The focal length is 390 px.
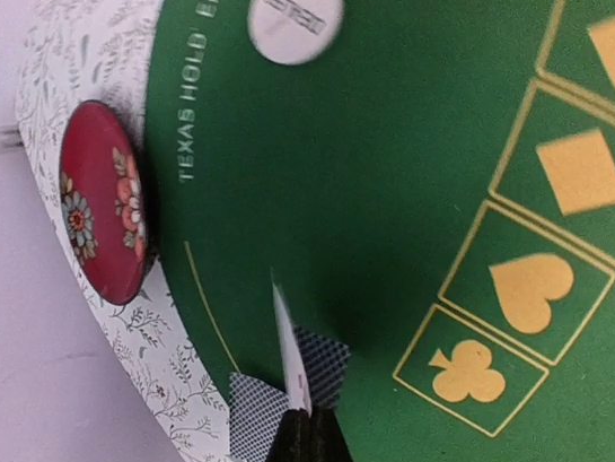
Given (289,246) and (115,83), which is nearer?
(289,246)

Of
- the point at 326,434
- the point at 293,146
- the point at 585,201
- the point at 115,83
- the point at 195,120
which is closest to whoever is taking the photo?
the point at 326,434

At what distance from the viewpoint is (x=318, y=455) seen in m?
0.070

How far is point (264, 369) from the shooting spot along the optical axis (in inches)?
8.26

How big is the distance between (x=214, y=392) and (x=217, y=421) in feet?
0.103

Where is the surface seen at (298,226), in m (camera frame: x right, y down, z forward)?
(-0.004, -0.002, 0.174)

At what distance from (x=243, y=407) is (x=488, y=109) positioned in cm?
20.5

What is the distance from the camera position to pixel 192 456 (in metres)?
0.306

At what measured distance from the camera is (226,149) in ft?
0.624

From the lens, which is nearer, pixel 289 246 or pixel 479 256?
pixel 479 256

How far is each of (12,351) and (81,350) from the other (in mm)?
84

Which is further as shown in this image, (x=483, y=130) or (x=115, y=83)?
(x=115, y=83)

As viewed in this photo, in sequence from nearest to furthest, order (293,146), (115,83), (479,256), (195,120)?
1. (479,256)
2. (293,146)
3. (195,120)
4. (115,83)

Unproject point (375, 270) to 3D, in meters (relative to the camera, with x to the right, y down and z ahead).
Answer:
(0.028, 0.016, 0.156)

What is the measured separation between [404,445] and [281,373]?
0.253ft

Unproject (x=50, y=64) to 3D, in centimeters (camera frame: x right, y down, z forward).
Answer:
(-27.9, -17.9, 32.6)

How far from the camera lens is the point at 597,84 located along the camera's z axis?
93 millimetres

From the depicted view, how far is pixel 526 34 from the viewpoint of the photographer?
10.3cm

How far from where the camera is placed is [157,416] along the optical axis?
1.072ft

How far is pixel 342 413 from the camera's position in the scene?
18.3 cm

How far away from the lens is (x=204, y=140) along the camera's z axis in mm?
199

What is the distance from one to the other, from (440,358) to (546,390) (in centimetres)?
4.7

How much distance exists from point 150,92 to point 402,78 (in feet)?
0.538
